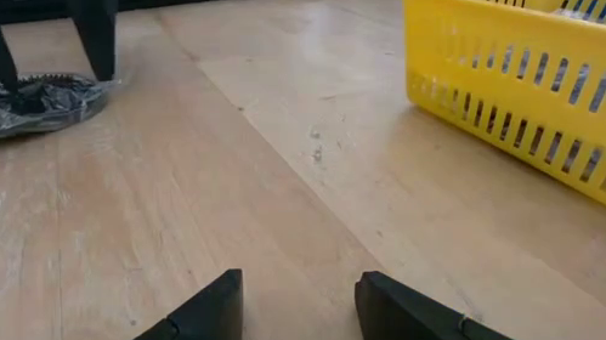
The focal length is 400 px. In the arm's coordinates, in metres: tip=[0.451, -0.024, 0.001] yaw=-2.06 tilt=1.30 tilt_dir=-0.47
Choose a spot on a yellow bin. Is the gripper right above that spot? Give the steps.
Yellow bin: pixel (527, 74)
Where the gripper would land: (298, 297)
Gap right in the picture: about 0.090 m
Gap up in the picture: about 0.069 m
Picture right, in the arm's axes = (cos(yaw), sin(yaw)) = (cos(-2.06), sin(-2.06)) = (-0.470, -0.883)
Picture up, in the arm's axes = (-sin(yaw), cos(yaw)) = (0.883, -0.470)
Move = gap right * picture right + gap up * picture up = 0.090 * (-0.470, -0.883) + 0.069 * (0.883, -0.470) = (0.019, -0.112) m
Goal = tip + move = (0.451, -0.024) + (0.019, -0.112) = (0.470, -0.136) m
Distance to move = sqrt(0.019^2 + (-0.112)^2) = 0.114 m
Lined up (within 0.02 m)? 0.114 >= 0.02, so no
